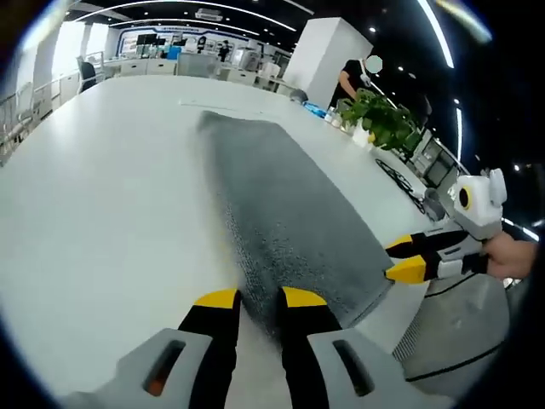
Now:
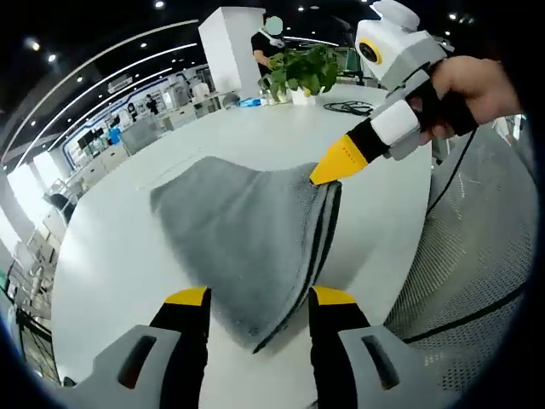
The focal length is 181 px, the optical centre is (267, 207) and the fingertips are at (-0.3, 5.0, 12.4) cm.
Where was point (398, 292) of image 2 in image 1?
[390, 352]
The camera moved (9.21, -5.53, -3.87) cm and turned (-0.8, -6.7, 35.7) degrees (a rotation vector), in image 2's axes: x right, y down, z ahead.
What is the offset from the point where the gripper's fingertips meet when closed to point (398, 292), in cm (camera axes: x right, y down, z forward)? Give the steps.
In image 1: (390, 352)
Lens distortion: too large to triangulate
Estimated depth ~ 13.4 cm
Right of the camera ~ 13.6 cm
Down from the camera ~ 8.8 cm
Offset = (right, down, depth) - fingertips = (13.6, 8.8, 13.4) - (-0.3, 5.0, 12.4) = (13.9, 3.8, 1.0) cm
Between the fingers? no
